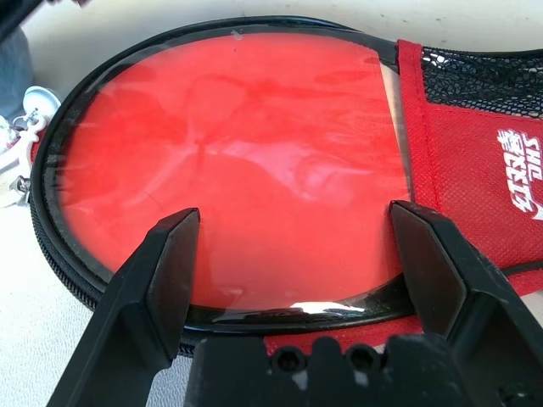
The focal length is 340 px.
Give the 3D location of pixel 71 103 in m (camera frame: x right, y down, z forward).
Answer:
(-0.103, -0.052, 0.171)

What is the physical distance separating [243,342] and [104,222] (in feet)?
0.31

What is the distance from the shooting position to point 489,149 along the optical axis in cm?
14.6

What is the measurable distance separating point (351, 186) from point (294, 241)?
3.4 centimetres

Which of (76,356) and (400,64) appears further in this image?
(400,64)

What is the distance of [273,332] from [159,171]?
0.09 meters

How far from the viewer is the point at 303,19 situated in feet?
0.68

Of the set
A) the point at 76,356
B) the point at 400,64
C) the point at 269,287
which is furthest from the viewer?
the point at 400,64

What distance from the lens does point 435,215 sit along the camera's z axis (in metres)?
0.10

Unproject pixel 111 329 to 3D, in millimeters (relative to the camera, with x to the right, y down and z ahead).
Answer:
(-34, 26, 70)

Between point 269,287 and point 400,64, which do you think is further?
point 400,64

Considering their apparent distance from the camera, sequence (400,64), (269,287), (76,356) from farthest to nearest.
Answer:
1. (400,64)
2. (269,287)
3. (76,356)

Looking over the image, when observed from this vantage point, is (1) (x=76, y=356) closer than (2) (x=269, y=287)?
Yes

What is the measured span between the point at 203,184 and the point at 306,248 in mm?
52

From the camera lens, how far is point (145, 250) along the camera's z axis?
0.09 metres

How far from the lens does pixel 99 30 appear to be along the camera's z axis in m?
0.23

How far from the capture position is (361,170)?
0.466 feet

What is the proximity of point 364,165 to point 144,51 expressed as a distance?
14.2cm

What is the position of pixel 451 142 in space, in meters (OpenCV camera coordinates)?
(0.081, -0.029, 0.150)

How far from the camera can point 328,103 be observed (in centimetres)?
16.6

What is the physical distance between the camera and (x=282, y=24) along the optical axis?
7.98 inches

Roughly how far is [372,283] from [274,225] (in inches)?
1.63

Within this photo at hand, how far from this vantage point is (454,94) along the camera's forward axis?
0.17 meters
